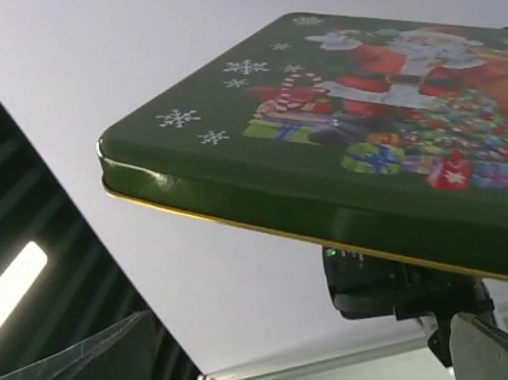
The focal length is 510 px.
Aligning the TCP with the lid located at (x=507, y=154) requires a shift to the right.
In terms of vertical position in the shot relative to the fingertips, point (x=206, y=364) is further down.
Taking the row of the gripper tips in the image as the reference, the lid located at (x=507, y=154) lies above it.
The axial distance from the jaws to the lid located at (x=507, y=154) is 0.050 m.
